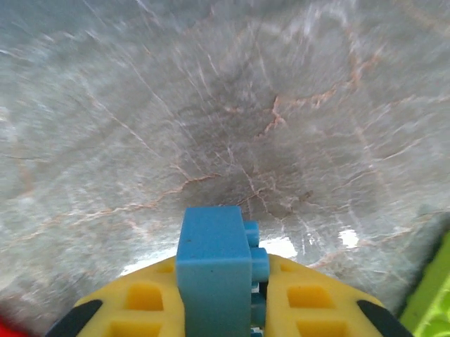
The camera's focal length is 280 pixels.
**Lowering the maximum range of a depth filter until one of the blue lego near column 219, row 260 or the yellow-green lego near column 425, row 316 is dropped, which goes first?**
the yellow-green lego

**After rotating the image 360 degrees, does the yellow-green lego near column 425, row 316 appear to the left of the blue lego near column 219, row 260?**
no

**If a detector's box slid from the blue lego near column 219, row 260 onto the yellow-green lego near column 425, row 316 by mistake, did it slide left or right?**
right

